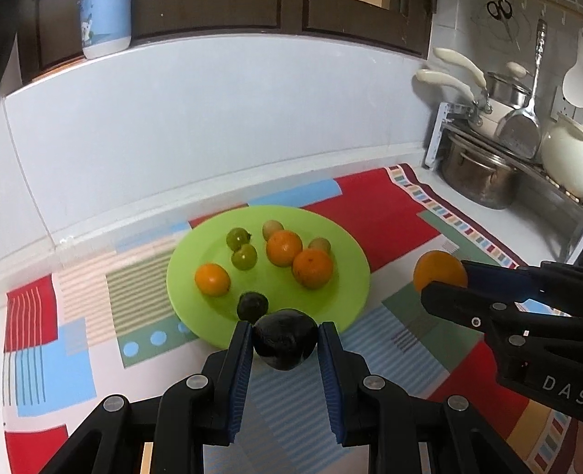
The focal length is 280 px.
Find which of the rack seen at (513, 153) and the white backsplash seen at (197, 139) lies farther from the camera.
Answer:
The rack lies farther out.
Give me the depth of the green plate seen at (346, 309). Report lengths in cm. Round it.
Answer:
Maybe 26 cm.
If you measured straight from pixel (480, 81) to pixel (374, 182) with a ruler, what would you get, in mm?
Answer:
~314 mm
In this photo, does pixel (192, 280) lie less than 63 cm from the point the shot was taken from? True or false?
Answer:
True
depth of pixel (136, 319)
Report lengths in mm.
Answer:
Roughly 250 mm.
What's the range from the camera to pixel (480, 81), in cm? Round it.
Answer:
39 cm or so.
